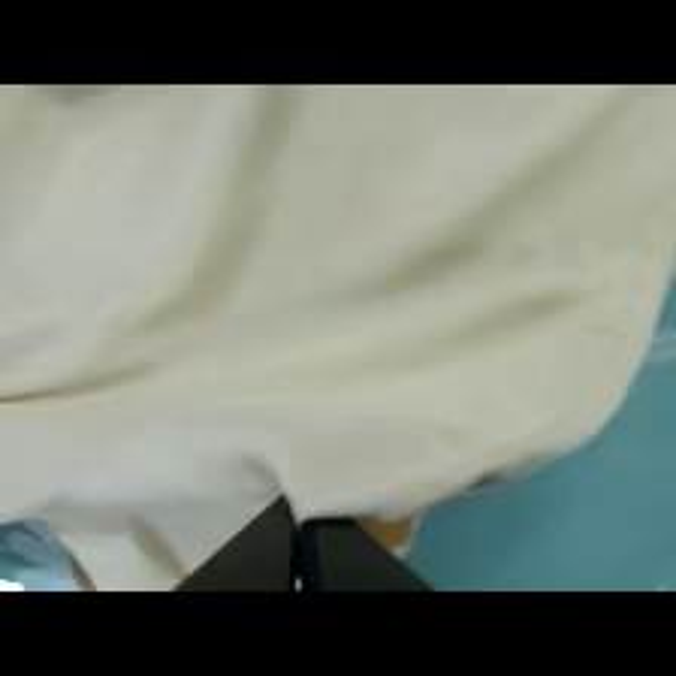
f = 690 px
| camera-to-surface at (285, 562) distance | 148 mm. |
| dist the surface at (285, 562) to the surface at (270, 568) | 8 mm. |
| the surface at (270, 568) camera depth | 140 mm. |
